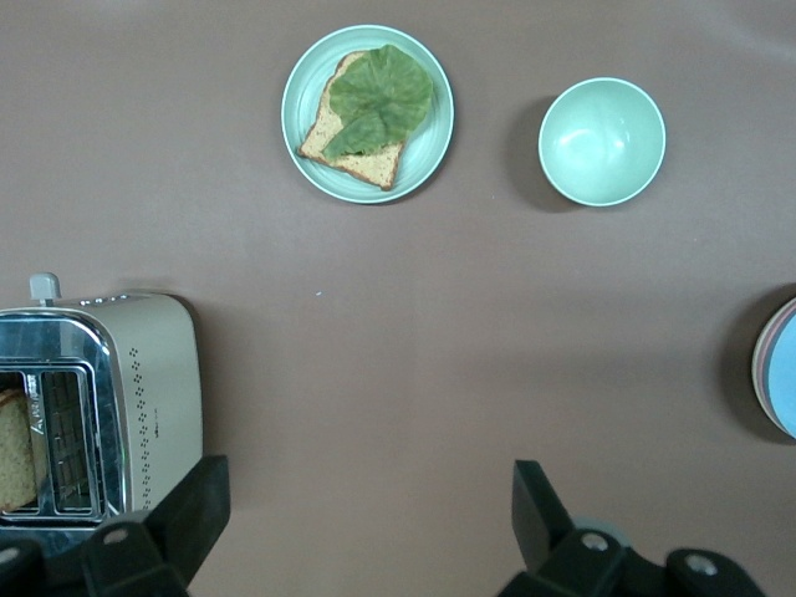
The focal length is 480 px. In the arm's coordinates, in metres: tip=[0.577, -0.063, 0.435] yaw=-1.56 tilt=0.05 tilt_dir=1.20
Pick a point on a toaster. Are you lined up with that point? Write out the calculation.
Toaster: pixel (103, 367)
Where the gripper would land: (410, 329)
Error right in the image ≈ -0.277 m
Error up in the image ≈ -0.009 m
Image right, in the arm's axes = (cos(yaw), sin(yaw)) = (cos(-1.56), sin(-1.56)) = (0.011, -1.000)
Image up, in the arm's axes = (-sin(yaw), cos(yaw)) = (1.000, 0.011)
Move = error right × image right + error up × image up = -0.277 × (0.011, -1.000) + (-0.009) × (1.000, 0.011) = (-0.012, 0.277) m
New position = tip + move = (0.577, -0.063) + (-0.012, 0.277) = (0.565, 0.214) m
Distance to move = √((-0.012)² + 0.277²) = 0.277 m
Lined up (within 0.02 m)? 0.277 ≥ 0.02, so no
